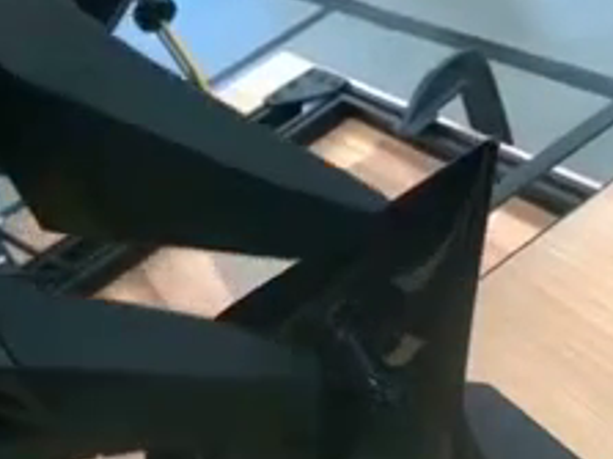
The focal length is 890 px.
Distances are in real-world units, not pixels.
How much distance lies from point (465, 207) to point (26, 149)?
0.07 m

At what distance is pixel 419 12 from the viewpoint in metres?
2.91

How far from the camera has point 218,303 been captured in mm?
657

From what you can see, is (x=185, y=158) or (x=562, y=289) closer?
(x=185, y=158)

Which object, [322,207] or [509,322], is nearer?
[322,207]

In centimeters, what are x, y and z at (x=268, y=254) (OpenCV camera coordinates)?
(-0.6, 0.4, 13.5)

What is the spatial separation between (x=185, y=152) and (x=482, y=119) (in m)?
0.64

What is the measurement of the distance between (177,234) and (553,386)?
197 mm

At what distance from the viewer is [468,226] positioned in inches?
4.49

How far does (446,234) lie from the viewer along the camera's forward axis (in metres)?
0.12

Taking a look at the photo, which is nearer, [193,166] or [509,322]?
[193,166]

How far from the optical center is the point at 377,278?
0.394 feet

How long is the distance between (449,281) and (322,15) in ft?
9.69

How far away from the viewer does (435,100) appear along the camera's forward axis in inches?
27.64

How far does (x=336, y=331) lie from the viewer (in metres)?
0.12

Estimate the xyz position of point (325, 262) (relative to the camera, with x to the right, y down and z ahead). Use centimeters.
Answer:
(0.3, 0.5, 12.8)

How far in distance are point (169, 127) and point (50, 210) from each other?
1.66 inches

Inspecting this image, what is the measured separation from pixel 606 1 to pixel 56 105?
2617 mm

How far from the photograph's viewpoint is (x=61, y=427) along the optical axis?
115 mm

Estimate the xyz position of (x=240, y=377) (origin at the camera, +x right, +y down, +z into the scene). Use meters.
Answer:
(-0.008, 0.018, 0.108)

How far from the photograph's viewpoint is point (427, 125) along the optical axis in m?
0.70
